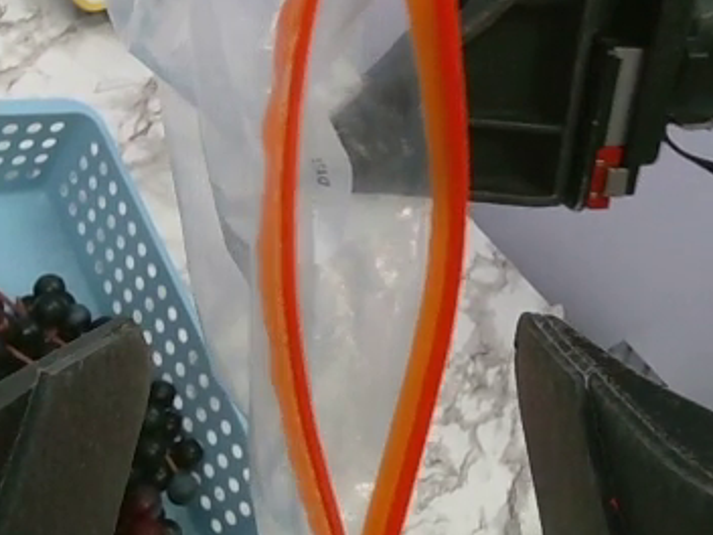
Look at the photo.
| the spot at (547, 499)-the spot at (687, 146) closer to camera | The spot at (547, 499) |
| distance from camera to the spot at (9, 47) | 59 cm |
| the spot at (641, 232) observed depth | 82 cm |
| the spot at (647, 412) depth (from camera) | 9 cm |
